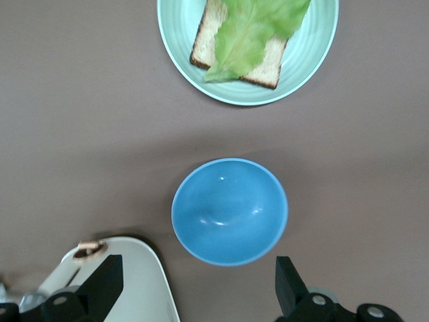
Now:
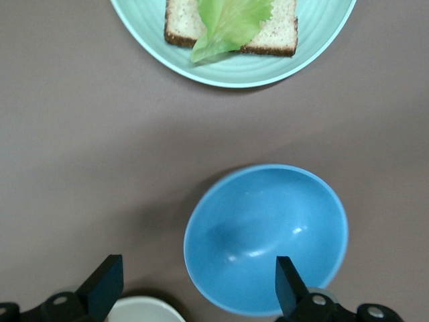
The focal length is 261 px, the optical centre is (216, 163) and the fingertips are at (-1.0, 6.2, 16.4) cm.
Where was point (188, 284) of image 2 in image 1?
[167, 237]
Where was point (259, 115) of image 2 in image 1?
[245, 125]
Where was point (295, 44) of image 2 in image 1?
[277, 82]
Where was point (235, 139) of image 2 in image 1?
[224, 139]
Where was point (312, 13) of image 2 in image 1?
[293, 64]
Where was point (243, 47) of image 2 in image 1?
[241, 77]
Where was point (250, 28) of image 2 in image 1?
[247, 66]
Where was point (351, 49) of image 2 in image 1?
[318, 92]
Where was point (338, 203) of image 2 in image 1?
[282, 194]
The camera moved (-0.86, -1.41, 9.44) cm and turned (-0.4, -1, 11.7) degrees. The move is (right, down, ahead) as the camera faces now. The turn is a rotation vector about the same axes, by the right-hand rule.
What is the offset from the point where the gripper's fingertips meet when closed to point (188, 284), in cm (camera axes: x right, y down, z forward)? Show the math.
Same point in image 1: (167, 237)
Lens distortion: small
Without the rotation = (167, 237) rotated by (0.4, 1, -11.7) degrees = (188, 243)
Shift in y = 243 - 284 = -41 px
Pixels from centre = 243 - 163 = 80 px
Depth = (focal length × move down - pixels from centre × move ahead) / shift = (261 × (-1.41) - 80 × 9.44) / (-41) = (-368.01 - 755.2) / (-41) = -1123.21 / (-41) = 27.4 cm
Right of the camera = (x - centre x) × depth / focal length = (188 - 216) × 27.4 / 261 = -2.9 cm
Down from the camera = (y - centre y) × depth / focal length = (284 - 163) × 27.4 / 261 = 12.7 cm
From the fingertips = (right, down, depth) - fingertips = (-2.9, 12.7, 27.4) - (-1.0, 6.2, 16.4) = (-1.9, 6.5, 11.0) cm
Would the fingertips close on that exact spot? no
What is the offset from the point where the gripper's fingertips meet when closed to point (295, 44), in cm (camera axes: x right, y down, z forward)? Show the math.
Same point in image 1: (277, 82)
Lens distortion: small
Without the rotation = (277, 82) rotated by (0.4, 1, -11.7) degrees = (264, 68)
Shift in x = 264 - 295 = -31 px
Pixels from centre = 264 - 216 = 48 px
Depth = (focal length × move right - pixels from centre × move ahead) / shift = (261 × (-0.86) - 48 × 9.44) / (-31) = (-224.46 - 453.12) / (-31) = -677.58 / (-31) = 21.9 cm
Right of the camera ≈ 6.7 cm
Down from the camera ≈ -10.1 cm
From the fingertips = (right, down, depth) - fingertips = (6.7, -10.1, 21.9) - (-1.0, 6.2, 16.4) = (7.7, -16.3, 5.5) cm
Would the fingertips close on that exact spot? no
